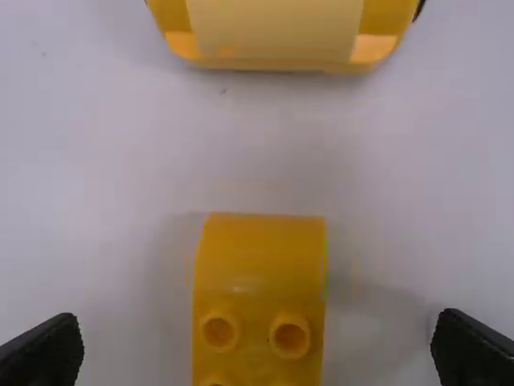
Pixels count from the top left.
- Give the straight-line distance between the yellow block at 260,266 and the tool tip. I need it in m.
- 0.022 meters
